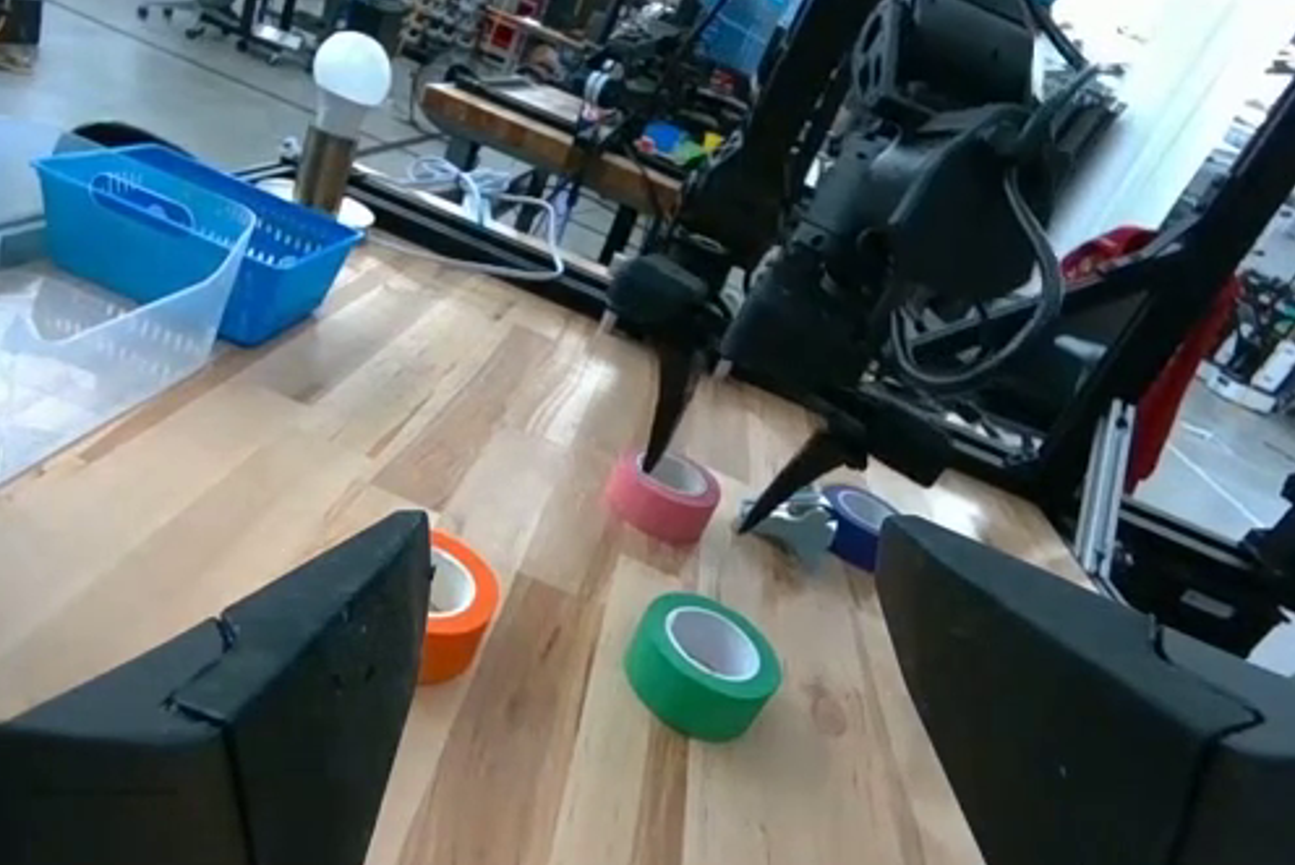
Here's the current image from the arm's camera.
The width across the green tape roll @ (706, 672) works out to 5.7 cm.
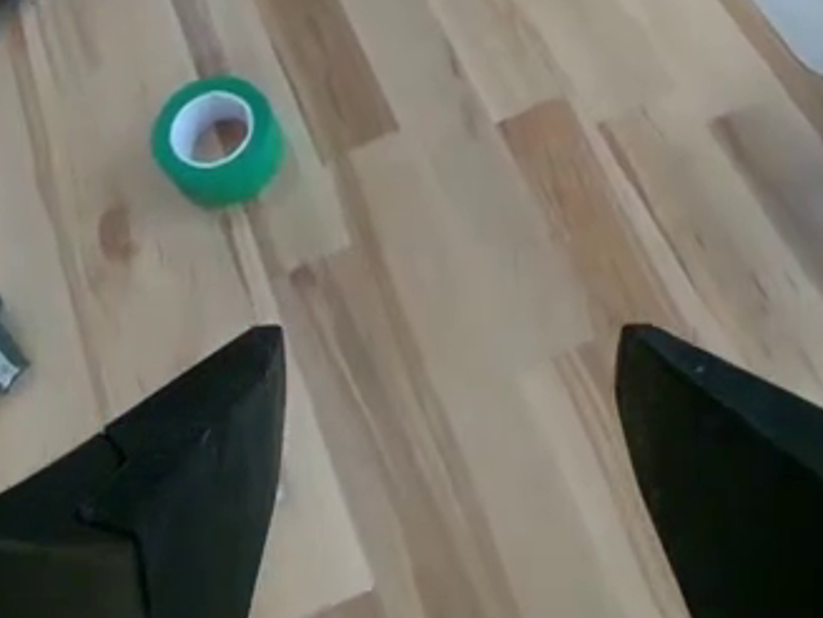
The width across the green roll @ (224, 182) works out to 6.7 cm.
